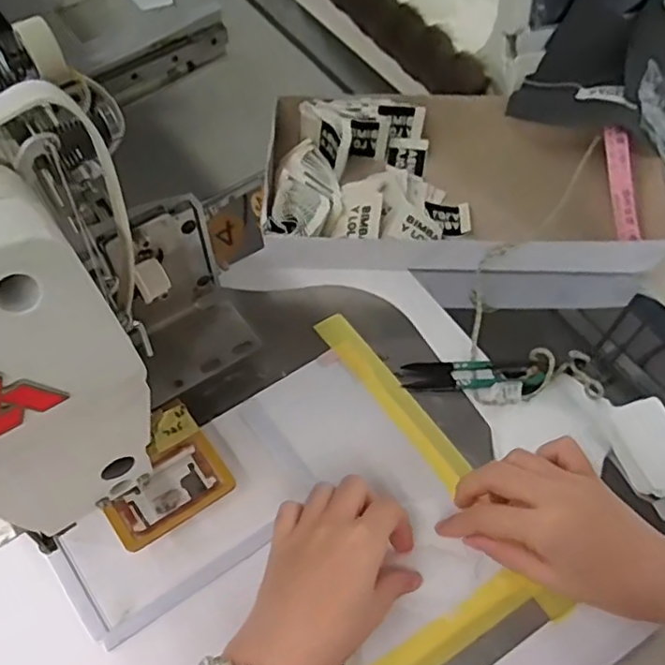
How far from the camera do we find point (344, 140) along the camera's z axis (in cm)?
55.2

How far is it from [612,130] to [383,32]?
253 millimetres

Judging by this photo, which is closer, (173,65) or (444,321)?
(444,321)

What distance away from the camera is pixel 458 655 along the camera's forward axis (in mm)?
338

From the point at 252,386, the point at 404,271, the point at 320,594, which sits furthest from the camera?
the point at 404,271

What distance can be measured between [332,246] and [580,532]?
0.282 metres

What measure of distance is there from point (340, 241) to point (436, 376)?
0.133 m

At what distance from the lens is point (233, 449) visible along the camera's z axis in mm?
415

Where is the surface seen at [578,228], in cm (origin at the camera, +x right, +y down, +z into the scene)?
(20.0, -7.7, 53.5)

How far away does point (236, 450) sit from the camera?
1.358 ft

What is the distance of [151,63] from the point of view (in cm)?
58.0

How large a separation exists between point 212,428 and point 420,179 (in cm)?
28.1

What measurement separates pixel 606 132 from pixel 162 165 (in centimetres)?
37.1

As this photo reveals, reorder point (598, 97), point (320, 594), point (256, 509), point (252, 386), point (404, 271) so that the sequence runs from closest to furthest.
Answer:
point (320, 594) < point (256, 509) < point (252, 386) < point (404, 271) < point (598, 97)

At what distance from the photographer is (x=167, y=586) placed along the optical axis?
0.359 meters

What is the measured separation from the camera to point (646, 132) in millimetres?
536

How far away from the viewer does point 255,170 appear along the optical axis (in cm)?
56.5

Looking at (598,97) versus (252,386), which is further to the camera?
(598,97)

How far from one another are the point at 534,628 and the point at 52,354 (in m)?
0.318

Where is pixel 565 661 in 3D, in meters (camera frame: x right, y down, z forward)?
(0.144, 0.204, 0.345)

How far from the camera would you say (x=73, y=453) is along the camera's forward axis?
0.879 ft

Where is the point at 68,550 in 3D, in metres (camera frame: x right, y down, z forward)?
(-0.174, 0.144, 0.370)
